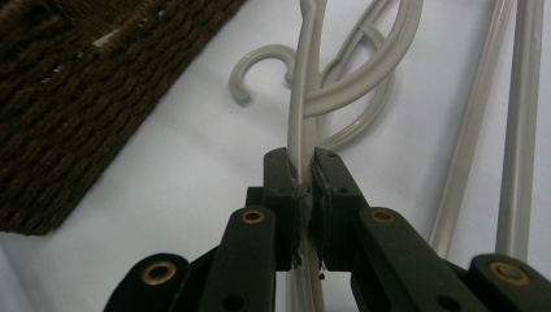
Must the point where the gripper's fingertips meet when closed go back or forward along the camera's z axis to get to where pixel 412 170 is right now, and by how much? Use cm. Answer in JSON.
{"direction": "forward", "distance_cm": 6.3}

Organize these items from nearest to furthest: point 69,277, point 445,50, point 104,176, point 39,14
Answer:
point 39,14 → point 445,50 → point 69,277 → point 104,176

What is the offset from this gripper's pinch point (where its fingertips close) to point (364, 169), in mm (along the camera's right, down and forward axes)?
(50, 3, 72)

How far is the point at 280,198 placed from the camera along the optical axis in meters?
0.075

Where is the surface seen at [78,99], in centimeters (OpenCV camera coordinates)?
(-14.6, -4.2, 20.8)

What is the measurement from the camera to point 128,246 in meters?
0.217

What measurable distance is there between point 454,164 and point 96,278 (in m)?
0.262

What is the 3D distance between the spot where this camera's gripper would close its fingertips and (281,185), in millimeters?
33

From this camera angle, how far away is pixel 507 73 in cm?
18.0

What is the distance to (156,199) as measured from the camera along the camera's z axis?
0.226 metres

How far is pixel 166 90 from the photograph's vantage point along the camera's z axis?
0.877 feet

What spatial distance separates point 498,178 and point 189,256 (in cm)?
20.0

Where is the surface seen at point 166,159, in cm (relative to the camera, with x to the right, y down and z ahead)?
(-9.1, 0.3, 23.9)

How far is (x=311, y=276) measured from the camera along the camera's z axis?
8.7cm

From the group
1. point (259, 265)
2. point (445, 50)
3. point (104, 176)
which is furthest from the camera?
point (104, 176)

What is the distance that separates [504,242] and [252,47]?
0.757 ft

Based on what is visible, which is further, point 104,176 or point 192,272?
point 104,176

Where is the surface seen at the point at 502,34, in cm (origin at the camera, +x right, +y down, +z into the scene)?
(15.5, -8.2, 19.1)

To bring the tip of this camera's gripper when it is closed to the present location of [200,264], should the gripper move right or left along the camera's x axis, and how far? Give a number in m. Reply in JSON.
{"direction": "left", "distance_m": 0.025}

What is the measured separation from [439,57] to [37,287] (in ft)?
1.172

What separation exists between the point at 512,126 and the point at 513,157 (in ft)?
0.055

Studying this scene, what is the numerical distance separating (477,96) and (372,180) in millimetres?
85

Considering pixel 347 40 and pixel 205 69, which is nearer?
pixel 347 40

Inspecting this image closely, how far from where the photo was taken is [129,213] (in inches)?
8.98

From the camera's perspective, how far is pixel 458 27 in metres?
0.204

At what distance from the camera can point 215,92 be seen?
25.2 centimetres

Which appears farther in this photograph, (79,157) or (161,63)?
(161,63)
